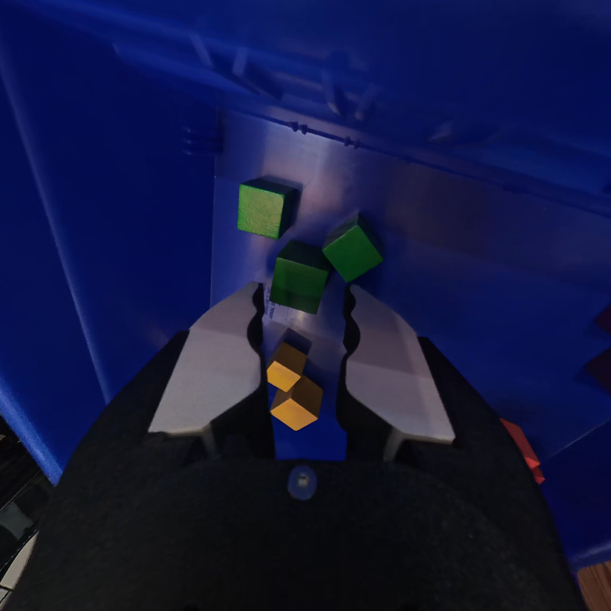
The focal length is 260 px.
### Which is further off, the surface at (x=91, y=326) or the surface at (x=375, y=400)?
Options: the surface at (x=91, y=326) | the surface at (x=375, y=400)
the surface at (x=91, y=326)

### Which is further off, the surface at (x=447, y=387) or the surface at (x=554, y=296)?
Options: the surface at (x=554, y=296) | the surface at (x=447, y=387)
the surface at (x=554, y=296)

### Which is further off, the surface at (x=1, y=141) or the surface at (x=404, y=212)?
Options: the surface at (x=1, y=141) | the surface at (x=404, y=212)
the surface at (x=404, y=212)

### depth of the surface at (x=600, y=303)
Options: 3.3 cm | 6.4 cm | 12.4 cm
12.4 cm

### Straight-line distance, the surface at (x=447, y=387) to the surface at (x=600, y=303)?
Options: 11.7 cm | 17.2 cm
11.7 cm

